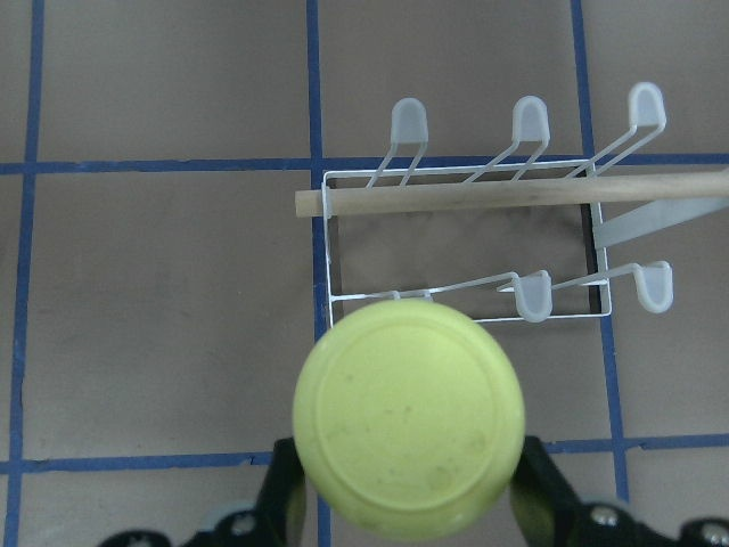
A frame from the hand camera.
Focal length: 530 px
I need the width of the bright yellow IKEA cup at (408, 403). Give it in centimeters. 5.8 centimetres
